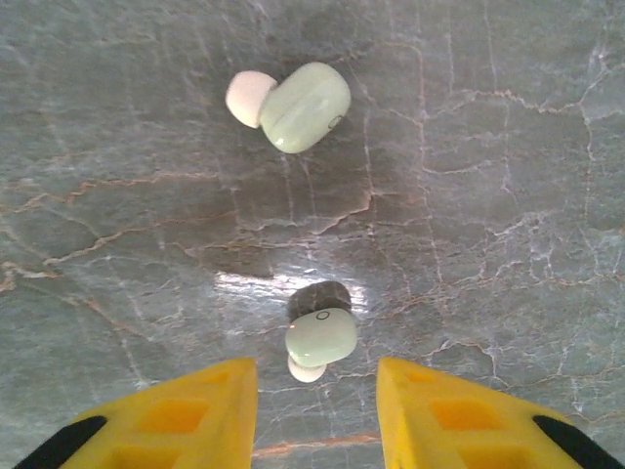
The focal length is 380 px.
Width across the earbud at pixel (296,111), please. 2.2cm
